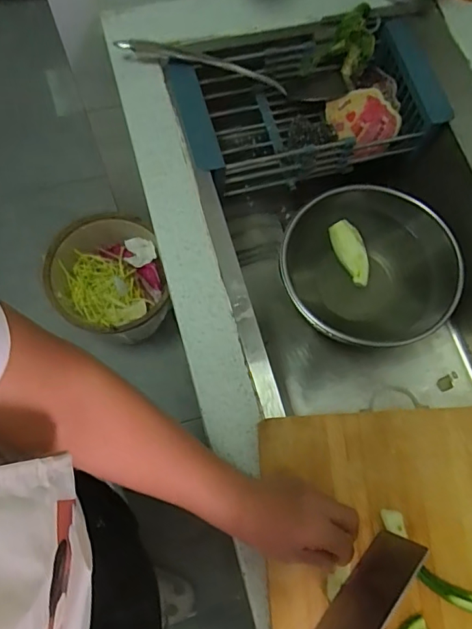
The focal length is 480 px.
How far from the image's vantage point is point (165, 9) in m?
0.725

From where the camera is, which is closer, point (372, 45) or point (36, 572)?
point (36, 572)

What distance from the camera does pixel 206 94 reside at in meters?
0.768

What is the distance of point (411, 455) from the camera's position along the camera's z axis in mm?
512

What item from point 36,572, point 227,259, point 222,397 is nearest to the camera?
point 36,572

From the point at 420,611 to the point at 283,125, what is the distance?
2.194 feet

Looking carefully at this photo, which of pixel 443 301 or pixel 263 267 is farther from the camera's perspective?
pixel 263 267

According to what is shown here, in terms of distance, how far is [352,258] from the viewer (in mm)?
733

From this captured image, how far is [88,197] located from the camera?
1.612 meters

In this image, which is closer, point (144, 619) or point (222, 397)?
point (144, 619)

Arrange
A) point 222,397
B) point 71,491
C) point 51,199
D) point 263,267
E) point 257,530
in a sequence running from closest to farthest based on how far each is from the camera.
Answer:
point 71,491
point 257,530
point 222,397
point 263,267
point 51,199

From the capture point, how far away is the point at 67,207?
1.615 metres

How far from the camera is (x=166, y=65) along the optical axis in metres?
0.694

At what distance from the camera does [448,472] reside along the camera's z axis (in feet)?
1.675

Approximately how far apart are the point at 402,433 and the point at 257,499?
18.1 cm

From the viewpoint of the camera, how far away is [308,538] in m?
0.430

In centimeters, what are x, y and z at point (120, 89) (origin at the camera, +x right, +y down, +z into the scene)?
(-16.0, -31.1, 66.7)

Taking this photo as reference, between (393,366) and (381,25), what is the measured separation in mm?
538

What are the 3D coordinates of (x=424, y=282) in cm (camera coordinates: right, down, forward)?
(28.0, -4.8, 71.2)

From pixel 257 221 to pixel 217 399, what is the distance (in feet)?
1.579

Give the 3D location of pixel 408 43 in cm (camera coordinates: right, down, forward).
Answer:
(27.0, -42.4, 75.2)

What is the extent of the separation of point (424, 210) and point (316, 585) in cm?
52.3

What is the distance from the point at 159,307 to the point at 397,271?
55.2 cm
